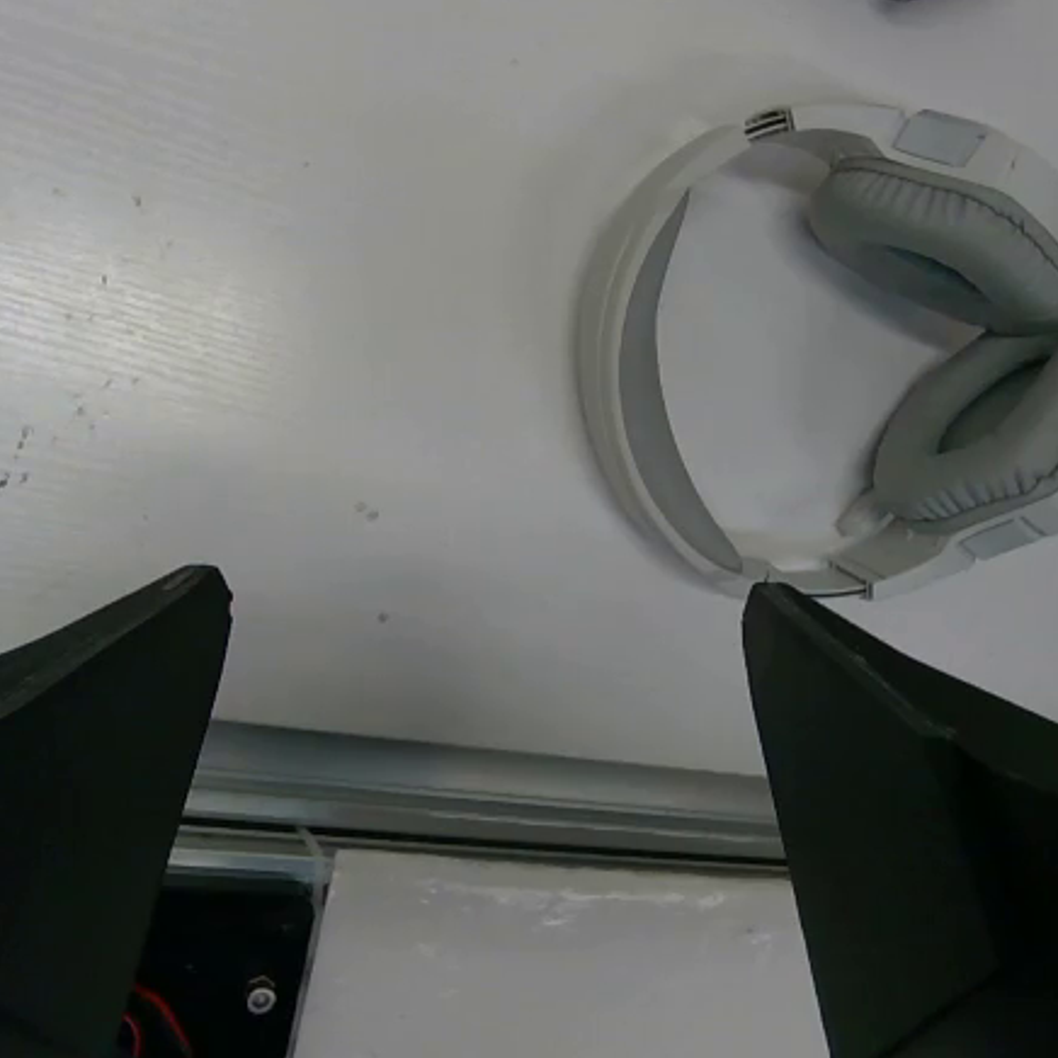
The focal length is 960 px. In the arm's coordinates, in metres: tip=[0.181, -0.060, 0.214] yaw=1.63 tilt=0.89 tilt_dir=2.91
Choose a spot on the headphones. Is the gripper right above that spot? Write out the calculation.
Headphones: pixel (1013, 435)
Spot straight below the gripper: (309, 506)
Gap right in the picture ≈ 0.241 m
Gap up in the picture ≈ 0.028 m
Picture right, in the arm's axes = (cos(yaw), sin(yaw)) = (cos(1.63), sin(1.63)) = (-0.059, 0.998)
Picture up, in the arm's axes = (-sin(yaw), cos(yaw)) = (-0.998, -0.059)
Move = gap right * picture right + gap up * picture up = 0.241 * (-0.059, 0.998) + 0.028 * (-0.998, -0.059) = (-0.042, 0.239) m
New position = tip + move = (0.181, -0.060) + (-0.042, 0.239) = (0.139, 0.179) m
Distance to move = sqrt((-0.042)^2 + 0.239^2) = 0.243 m
Lined up (within 0.02 m)? 0.243 >= 0.02, so no
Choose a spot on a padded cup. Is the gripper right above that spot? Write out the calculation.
Padded cup: pixel (952, 246)
Spot straight below the gripper: (309, 506)
Gap right in the picture ≈ 0.217 m
Gap up in the picture ≈ 0.095 m
Picture right, in the arm's axes = (cos(yaw), sin(yaw)) = (cos(1.63), sin(1.63)) = (-0.059, 0.998)
Picture up, in the arm's axes = (-sin(yaw), cos(yaw)) = (-0.998, -0.059)
Move = gap right * picture right + gap up * picture up = 0.217 * (-0.059, 0.998) + 0.095 * (-0.998, -0.059) = (-0.108, 0.211) m
New position = tip + move = (0.181, -0.060) + (-0.108, 0.211) = (0.073, 0.151) m
Distance to move = sqrt((-0.108)^2 + 0.211^2) = 0.237 m
Lined up (within 0.02 m)? 0.237 >= 0.02, so no
